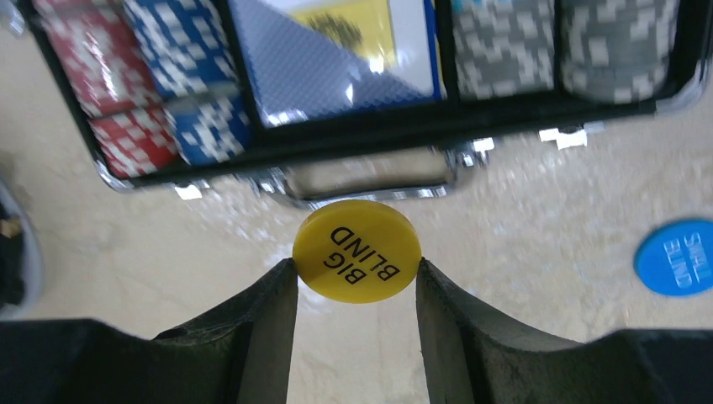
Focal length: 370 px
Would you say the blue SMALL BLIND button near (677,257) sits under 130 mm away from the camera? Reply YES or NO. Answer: NO
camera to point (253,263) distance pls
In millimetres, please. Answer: 258 mm
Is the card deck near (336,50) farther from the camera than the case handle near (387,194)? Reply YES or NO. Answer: NO
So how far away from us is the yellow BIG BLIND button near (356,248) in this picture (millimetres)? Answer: 138 mm
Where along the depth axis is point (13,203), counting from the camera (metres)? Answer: 0.264 m
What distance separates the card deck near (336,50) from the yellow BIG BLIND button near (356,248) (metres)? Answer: 0.092 m
